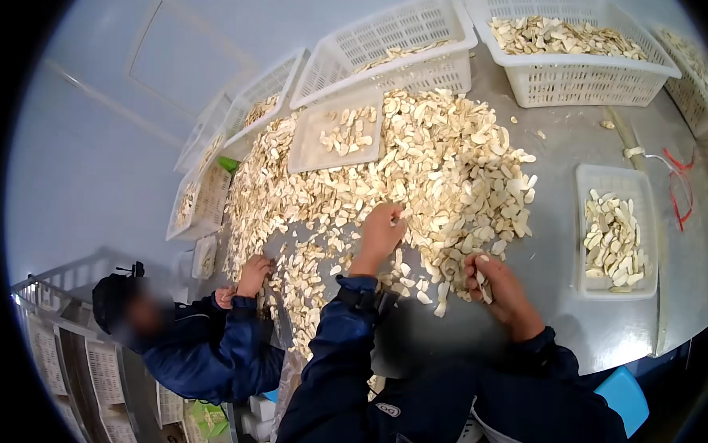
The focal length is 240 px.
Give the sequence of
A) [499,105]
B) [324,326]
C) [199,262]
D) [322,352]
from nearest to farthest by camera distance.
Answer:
[322,352] < [324,326] < [499,105] < [199,262]

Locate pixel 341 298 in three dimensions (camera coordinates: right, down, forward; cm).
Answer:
(-2.3, 13.4, 41.2)

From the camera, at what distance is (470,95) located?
542 mm

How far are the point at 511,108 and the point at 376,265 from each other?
505 mm

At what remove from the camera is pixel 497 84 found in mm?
515

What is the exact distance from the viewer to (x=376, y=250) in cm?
44.1

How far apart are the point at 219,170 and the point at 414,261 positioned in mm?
1111

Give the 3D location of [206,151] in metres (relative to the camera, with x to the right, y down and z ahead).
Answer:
(-0.721, -0.331, 0.990)

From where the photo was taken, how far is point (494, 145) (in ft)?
1.481

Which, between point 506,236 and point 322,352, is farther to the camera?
point 506,236

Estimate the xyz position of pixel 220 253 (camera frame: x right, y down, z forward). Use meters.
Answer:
(-0.631, 0.151, 1.015)

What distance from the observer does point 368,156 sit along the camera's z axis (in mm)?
548

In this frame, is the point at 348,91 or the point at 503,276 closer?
the point at 503,276

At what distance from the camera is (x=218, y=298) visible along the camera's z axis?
0.793 meters

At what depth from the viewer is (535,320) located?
0.278m

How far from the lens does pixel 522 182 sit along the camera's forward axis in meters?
0.402

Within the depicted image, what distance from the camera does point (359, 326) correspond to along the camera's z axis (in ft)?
1.277

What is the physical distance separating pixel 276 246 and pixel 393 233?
462 millimetres

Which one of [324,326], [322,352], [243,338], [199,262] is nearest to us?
[322,352]

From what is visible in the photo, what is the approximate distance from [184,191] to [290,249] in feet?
3.596

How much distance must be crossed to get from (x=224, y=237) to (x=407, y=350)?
97.2 centimetres

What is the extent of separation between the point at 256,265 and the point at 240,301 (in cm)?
12.6

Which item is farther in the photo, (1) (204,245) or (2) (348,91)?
(1) (204,245)
